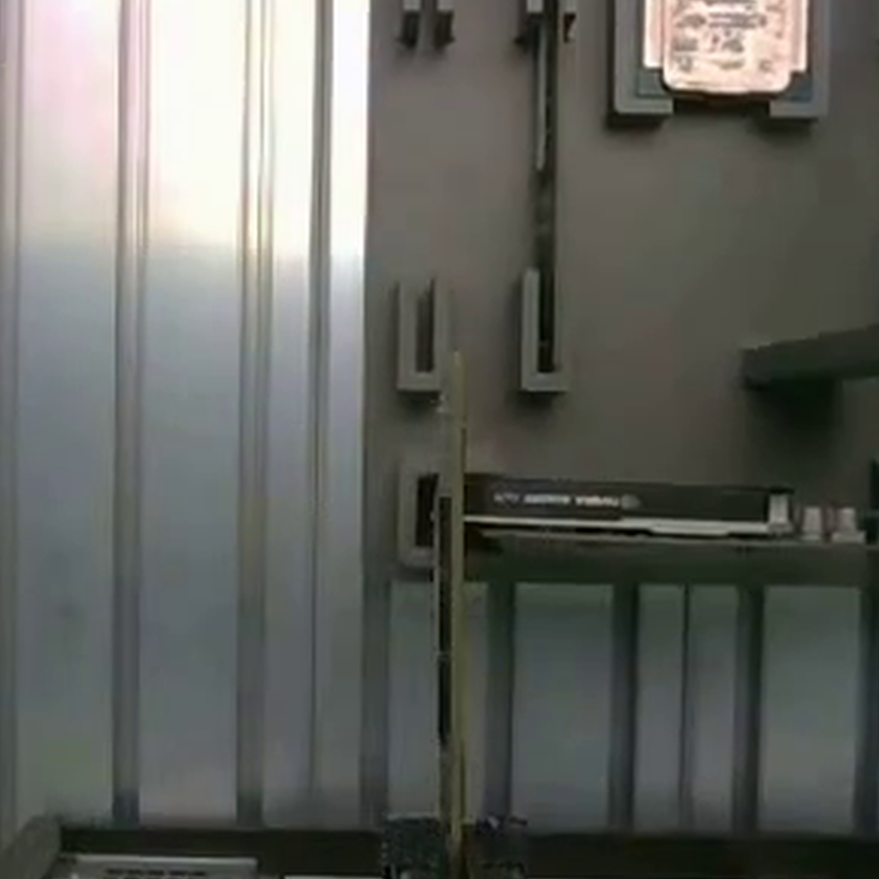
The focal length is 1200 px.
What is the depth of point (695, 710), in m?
0.382
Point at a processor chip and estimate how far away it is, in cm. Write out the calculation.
Location: (735, 1)
Opposite edges: (665, 21), (807, 21)
Size in the image = 807 − 665 = 142 px
Physical size ≈ 4.4 cm
Distance from the camera = focal length × physical size / size in the image = 1200 × 4.4 / 142 = 37.2 cm
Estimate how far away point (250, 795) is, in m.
0.381
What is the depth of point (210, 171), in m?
0.377
